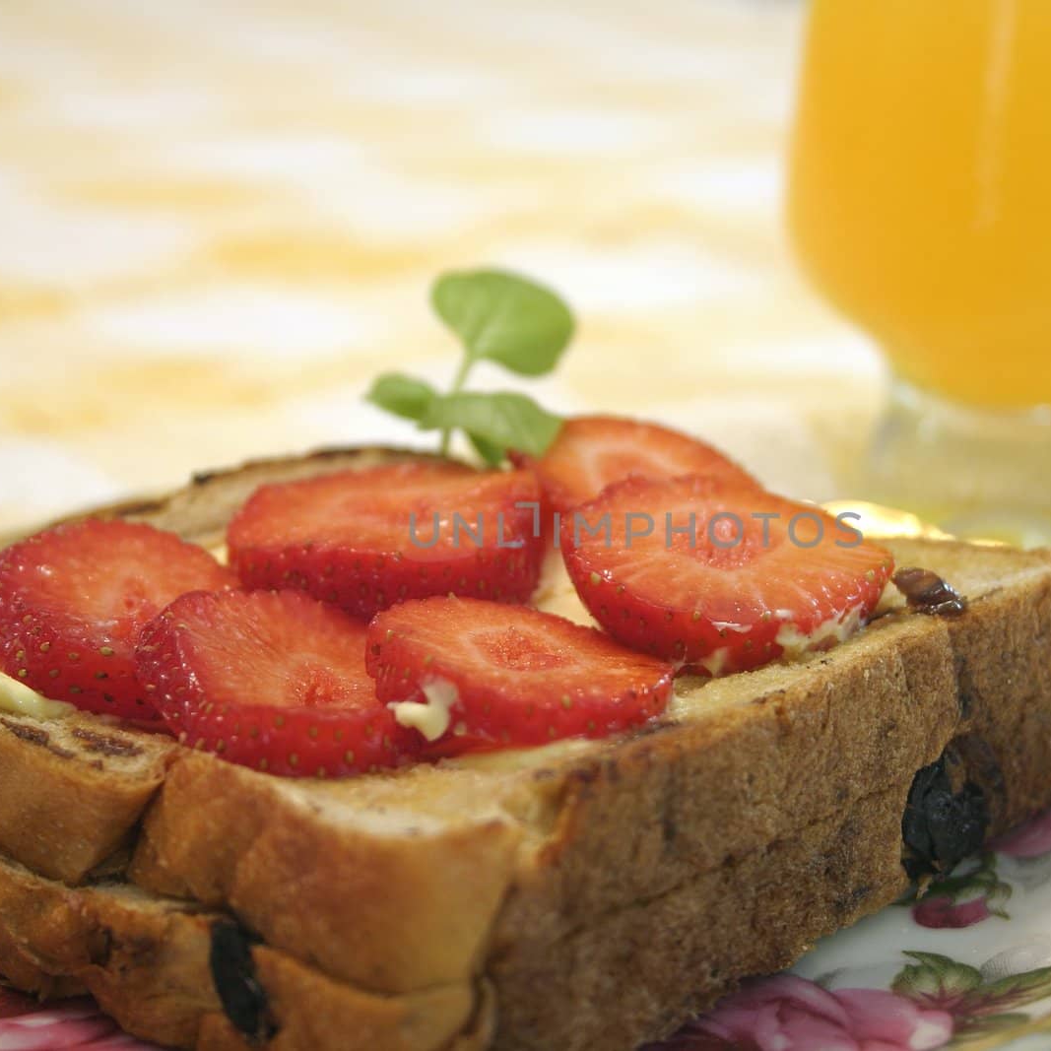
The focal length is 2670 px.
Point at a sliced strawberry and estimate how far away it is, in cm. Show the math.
Pixel: (721, 570)
Edges: (563, 555), (882, 590)
Size in pixels = sqrt((882 - 563)^2 + (590 - 555)^2) = 321 px
Actual size ≈ 3.5 cm
Depth = focal length * actual size / size in pixels = 2670 * 3.5 / 321 = 29.1 cm
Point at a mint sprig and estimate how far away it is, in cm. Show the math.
Pixel: (498, 341)
Edges: (445, 452), (526, 278)
Size in pixels = sqrt((526 - 445)^2 + (452 - 278)^2) = 192 px
Actual size ≈ 2.5 cm
Depth = focal length * actual size / size in pixels = 2670 * 2.5 / 192 = 34.8 cm
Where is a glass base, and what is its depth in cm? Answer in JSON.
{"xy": [1016, 473], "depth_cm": 42.9}
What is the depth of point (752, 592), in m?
0.287
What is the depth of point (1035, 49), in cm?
38.2
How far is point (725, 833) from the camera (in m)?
0.269
